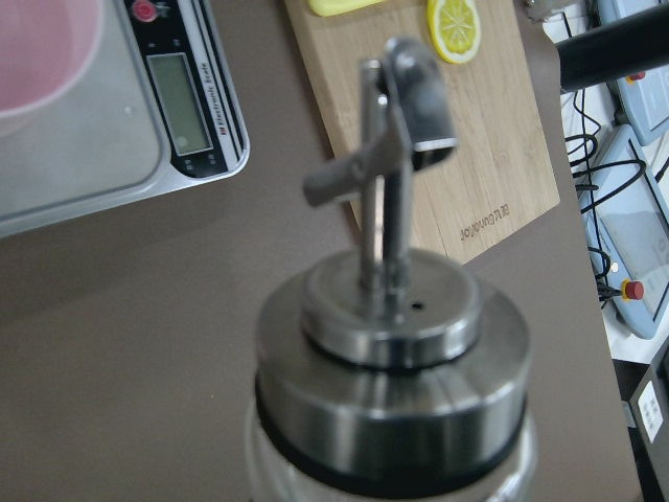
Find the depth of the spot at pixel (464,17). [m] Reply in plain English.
Relative to the camera, the spot at pixel (464,17) sits at a depth of 0.392 meters.

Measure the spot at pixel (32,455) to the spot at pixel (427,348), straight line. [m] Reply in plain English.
The distance from the spot at pixel (32,455) to the spot at pixel (427,348) is 0.218 meters.

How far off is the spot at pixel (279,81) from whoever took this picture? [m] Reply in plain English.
The spot at pixel (279,81) has a depth from the camera of 0.325 meters.

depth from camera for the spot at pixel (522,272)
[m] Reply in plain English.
The spot at pixel (522,272) sits 0.475 meters from the camera.

